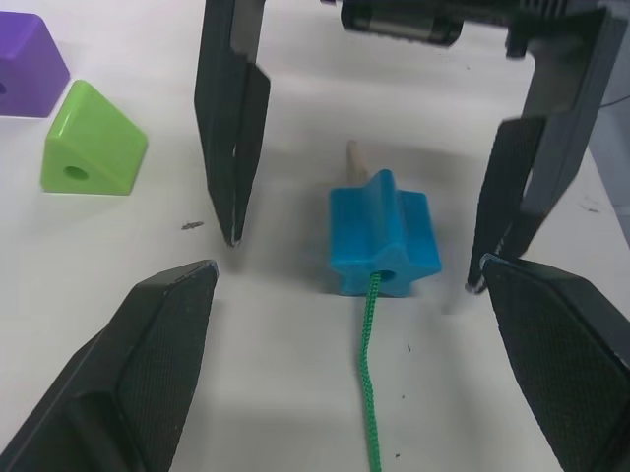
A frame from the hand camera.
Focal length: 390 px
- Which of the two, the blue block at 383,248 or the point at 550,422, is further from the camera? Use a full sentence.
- Of the blue block at 383,248 and the point at 550,422, the camera is farther from the blue block at 383,248.
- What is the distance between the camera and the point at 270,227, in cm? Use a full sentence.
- The estimated depth of the point at 270,227 from the camera is 13.3 cm.
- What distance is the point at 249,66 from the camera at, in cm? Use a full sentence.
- The point at 249,66 has a depth from the camera of 9.7 cm.
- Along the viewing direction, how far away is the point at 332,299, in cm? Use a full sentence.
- The depth of the point at 332,299 is 11.9 cm.
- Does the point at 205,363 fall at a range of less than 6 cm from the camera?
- Nope.
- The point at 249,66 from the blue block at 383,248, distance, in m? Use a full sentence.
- Measured in 3D, the distance from the point at 249,66 to the blue block at 383,248 is 0.058 m.
